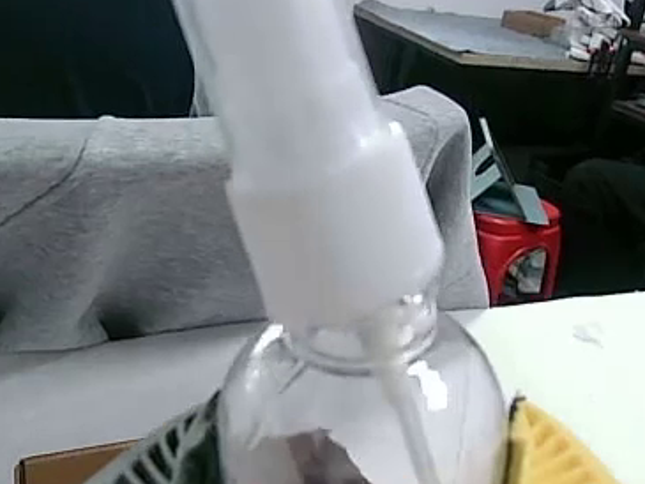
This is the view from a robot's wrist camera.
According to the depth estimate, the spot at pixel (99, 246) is 18.0 inches from the camera.
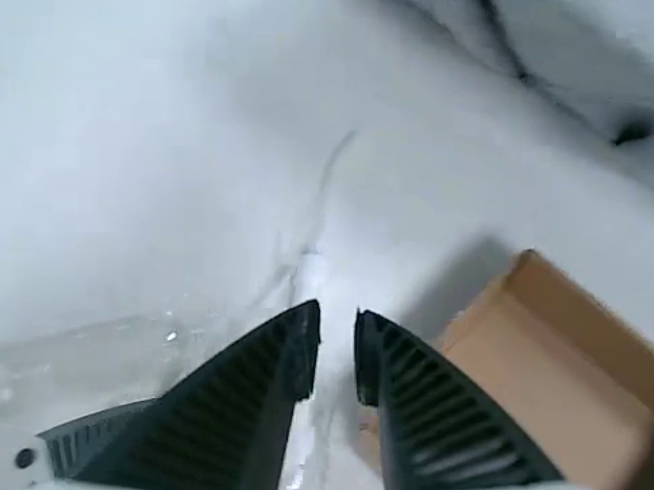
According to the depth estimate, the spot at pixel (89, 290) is 15.1 inches from the camera.
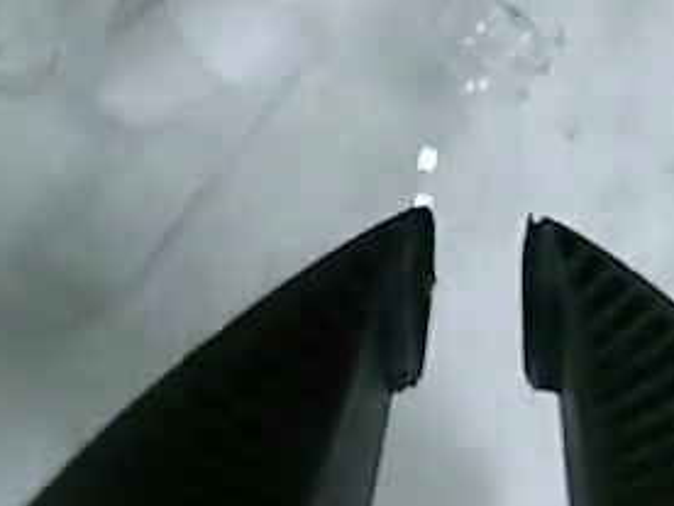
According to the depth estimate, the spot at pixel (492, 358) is 8.9 inches from the camera.
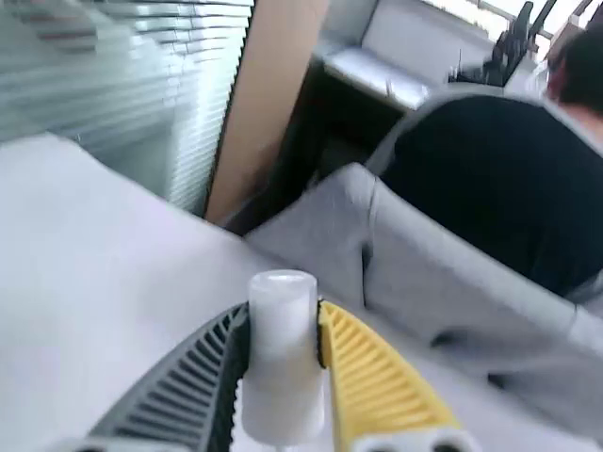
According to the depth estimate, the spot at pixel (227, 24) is 33.8 inches from the camera.
